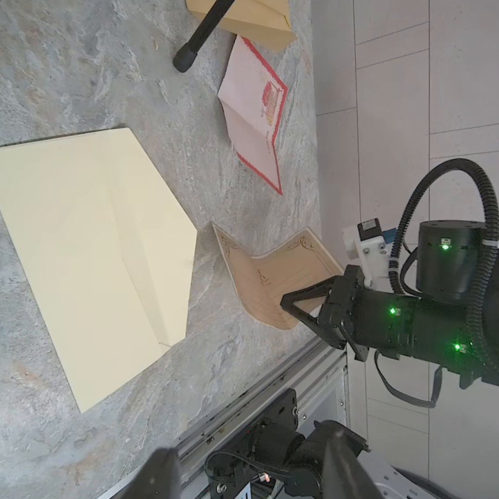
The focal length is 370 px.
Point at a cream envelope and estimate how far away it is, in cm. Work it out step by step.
Location: (96, 254)
Edge pixels: (64, 136), (154, 361)
Apparent size = √((154 − 64)² + (361 − 136)²) = 242 px
Actual size ≈ 22.1 cm
Distance = focal length × actual size / apparent size = 370 × 22.1 / 242 = 33.8 cm
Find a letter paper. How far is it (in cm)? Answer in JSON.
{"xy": [263, 277], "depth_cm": 51.6}
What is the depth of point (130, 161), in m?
0.356
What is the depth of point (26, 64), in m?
0.283
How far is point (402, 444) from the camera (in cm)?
74.0
